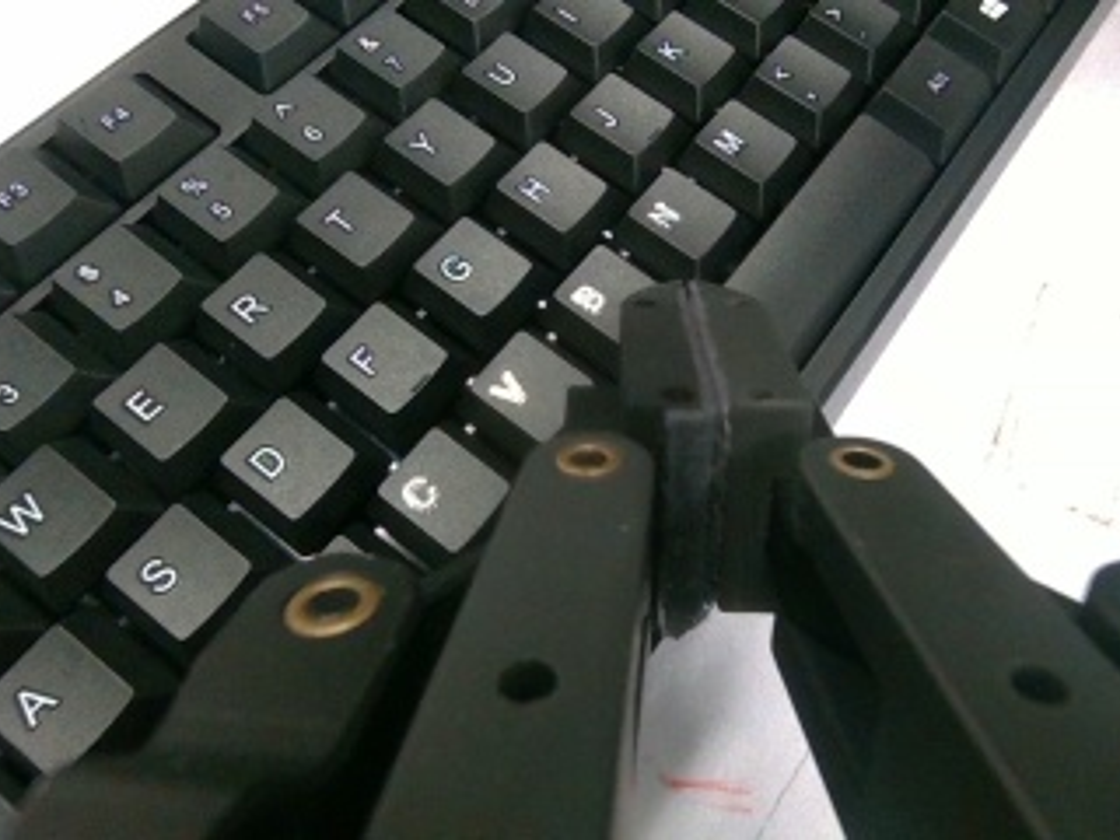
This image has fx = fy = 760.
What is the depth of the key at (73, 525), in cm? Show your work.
Real size: about 1.6 cm
Edges: (16, 473), (106, 556)
Size in pixels = sqrt((106 - 16)^2 + (556 - 473)^2) = 122 px
Distance = focal length * real size / size in pixels = 760 * 1.6 / 122 = 10.0 cm
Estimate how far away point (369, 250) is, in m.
0.11
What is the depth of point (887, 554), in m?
0.06
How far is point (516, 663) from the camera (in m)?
0.05
